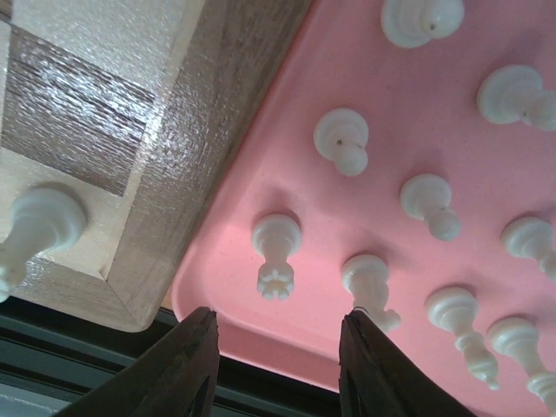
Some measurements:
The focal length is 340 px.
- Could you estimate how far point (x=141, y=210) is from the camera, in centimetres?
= 9.3
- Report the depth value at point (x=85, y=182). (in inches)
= 3.5
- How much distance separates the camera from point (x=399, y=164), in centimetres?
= 10.8
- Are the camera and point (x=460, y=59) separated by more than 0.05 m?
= yes
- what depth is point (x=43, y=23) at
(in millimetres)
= 69
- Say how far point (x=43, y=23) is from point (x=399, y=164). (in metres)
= 0.098
